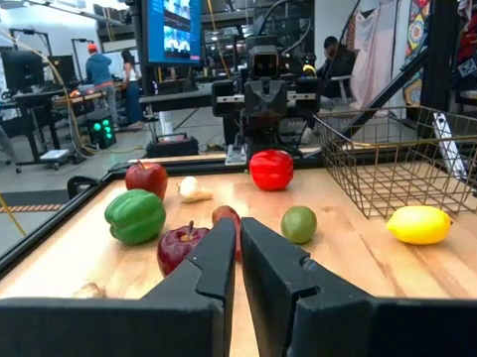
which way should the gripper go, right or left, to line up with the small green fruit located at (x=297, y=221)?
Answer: right
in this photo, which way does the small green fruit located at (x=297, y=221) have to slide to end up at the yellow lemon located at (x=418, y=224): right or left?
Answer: right
